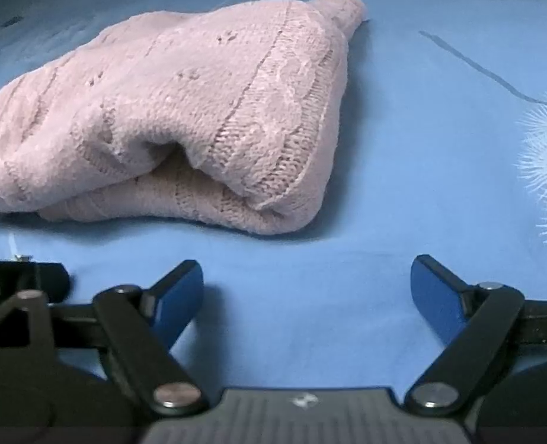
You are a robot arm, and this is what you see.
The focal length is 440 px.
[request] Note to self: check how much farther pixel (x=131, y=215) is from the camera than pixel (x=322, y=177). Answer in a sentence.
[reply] Subtracting the depth of pixel (x=322, y=177) from that of pixel (x=131, y=215) gives 2.9 cm.
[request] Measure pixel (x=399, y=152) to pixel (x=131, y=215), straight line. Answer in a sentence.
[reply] Taking depth into account, pixel (x=399, y=152) and pixel (x=131, y=215) are 12.5 cm apart.
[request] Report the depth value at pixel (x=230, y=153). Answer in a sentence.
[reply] From the viewpoint of this photo, pixel (x=230, y=153) is 15.3 cm away.
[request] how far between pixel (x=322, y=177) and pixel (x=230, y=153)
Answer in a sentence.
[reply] Going straight from pixel (x=322, y=177) to pixel (x=230, y=153) covers 3.7 cm.
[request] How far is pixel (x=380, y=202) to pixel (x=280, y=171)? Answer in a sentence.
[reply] Pixel (x=380, y=202) and pixel (x=280, y=171) sit about 4.5 cm from each other.
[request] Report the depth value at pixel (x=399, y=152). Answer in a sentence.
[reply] Pixel (x=399, y=152) sits 19.1 cm from the camera.
